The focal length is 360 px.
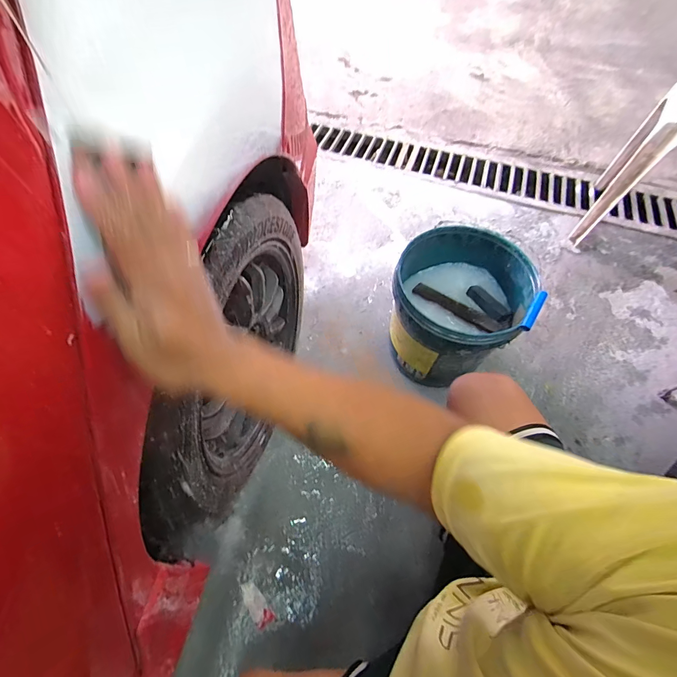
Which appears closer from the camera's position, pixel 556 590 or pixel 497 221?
pixel 556 590

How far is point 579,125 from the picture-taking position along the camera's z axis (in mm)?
1675

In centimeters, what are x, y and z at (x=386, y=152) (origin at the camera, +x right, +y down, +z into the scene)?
(21.5, -82.8, 161.4)

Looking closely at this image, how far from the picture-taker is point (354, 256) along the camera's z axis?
124.0cm

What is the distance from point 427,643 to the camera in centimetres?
37.0

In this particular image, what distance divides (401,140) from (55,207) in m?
1.679

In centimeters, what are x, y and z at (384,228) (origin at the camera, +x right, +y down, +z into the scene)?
(16.7, -39.5, 130.7)

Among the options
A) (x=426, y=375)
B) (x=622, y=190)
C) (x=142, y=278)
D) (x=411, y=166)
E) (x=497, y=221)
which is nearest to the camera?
(x=142, y=278)

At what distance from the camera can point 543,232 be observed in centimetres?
132.5

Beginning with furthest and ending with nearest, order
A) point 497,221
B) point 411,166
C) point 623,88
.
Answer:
point 623,88 → point 411,166 → point 497,221

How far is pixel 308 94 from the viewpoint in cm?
173.3

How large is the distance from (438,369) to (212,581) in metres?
0.699

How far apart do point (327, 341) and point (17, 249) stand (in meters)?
0.869

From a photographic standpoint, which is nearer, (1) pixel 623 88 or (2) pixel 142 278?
(2) pixel 142 278

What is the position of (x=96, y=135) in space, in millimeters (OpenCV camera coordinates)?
(-161, -135, 241)

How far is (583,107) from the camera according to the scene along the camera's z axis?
173.1 cm

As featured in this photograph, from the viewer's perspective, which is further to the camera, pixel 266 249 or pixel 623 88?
pixel 623 88

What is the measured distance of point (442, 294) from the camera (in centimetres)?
92.4

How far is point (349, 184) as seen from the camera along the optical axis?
1.425 metres

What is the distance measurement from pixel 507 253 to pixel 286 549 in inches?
33.35

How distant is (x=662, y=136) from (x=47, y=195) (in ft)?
4.722

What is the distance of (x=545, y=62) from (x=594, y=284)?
1.623 metres

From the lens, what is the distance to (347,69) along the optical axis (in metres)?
1.829
